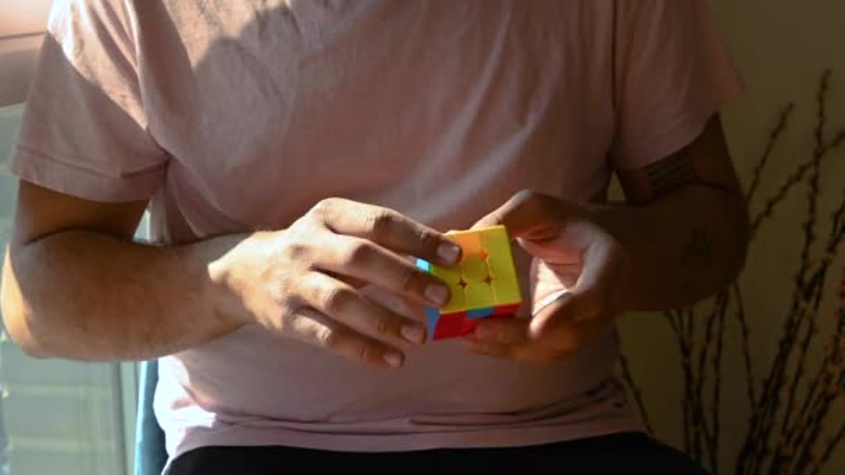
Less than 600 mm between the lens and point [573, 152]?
No.
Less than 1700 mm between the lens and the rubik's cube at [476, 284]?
Yes.
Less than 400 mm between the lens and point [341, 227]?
No.
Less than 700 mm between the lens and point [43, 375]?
No.
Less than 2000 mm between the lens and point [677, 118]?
Yes.
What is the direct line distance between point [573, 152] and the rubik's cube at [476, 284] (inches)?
8.7 in.
